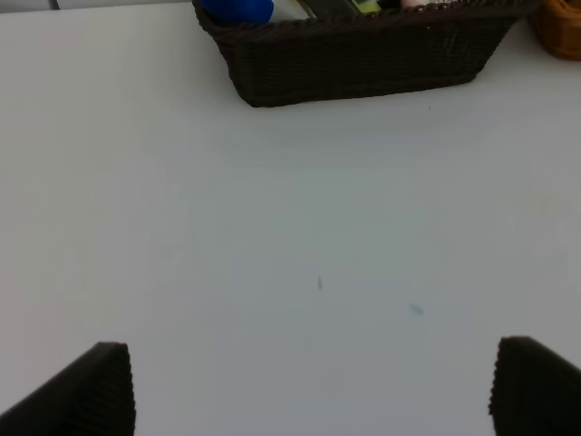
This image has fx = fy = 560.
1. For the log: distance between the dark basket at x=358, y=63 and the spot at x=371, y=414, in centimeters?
30 cm
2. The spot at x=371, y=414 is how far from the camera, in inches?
15 in
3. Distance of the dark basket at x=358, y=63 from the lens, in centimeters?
51 cm
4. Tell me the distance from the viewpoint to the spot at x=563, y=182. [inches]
19 in
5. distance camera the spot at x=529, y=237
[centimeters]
46 cm
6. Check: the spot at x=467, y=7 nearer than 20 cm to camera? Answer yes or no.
no
